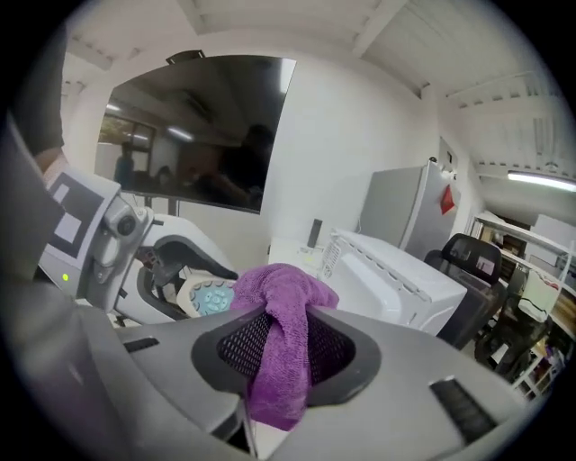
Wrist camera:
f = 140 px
**Report the depth value at the purple cloth located at (283,337). I need it in meters. Answer in a sentence.**
The purple cloth located at (283,337) sits about 0.080 m away.

**Report the depth value at pixel (404,297). I need it in meters. Answer in a sentence.**
Pixel (404,297) sits about 0.198 m away.

**Report the depth value at the remote control located at (206,294). I need it in meters. Answer in a sentence.**
The remote control located at (206,294) sits about 0.113 m away.

**Report the depth value at pixel (383,249). I need it in meters. Answer in a sentence.**
Pixel (383,249) sits about 0.387 m away.

**Report the depth value at pixel (244,248). I need it in meters. Answer in a sentence.**
Pixel (244,248) sits about 1.114 m away.

**Report the depth value at pixel (327,235). I need it in meters. Answer in a sentence.**
Pixel (327,235) sits about 1.151 m away.

**Pixel (361,184) — depth? I need it in meters. Tell me briefly.**
Around 1.039 m.

